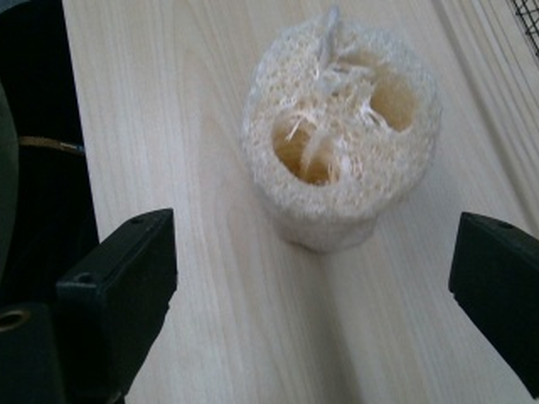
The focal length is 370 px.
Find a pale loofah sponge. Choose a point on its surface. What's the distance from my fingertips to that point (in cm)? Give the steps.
Where the fingertips would meet: pixel (306, 230), depth ≈ 11.2 cm
Pale loofah sponge: pixel (344, 108), depth ≈ 10.7 cm
Ahead = object depth − fingertip depth = 10.7 − 11.2 = -0.5 cm
Right of the fingertips ≈ 1.1 cm
Down from the fingertips ≈ -3.6 cm
Total distance = √(ahead² + right² + down²) = √((-0.5)² + 1.1² + (-3.6)²) = 3.8 cm
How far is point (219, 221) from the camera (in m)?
0.184
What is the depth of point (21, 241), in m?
0.279
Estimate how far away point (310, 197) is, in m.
0.105
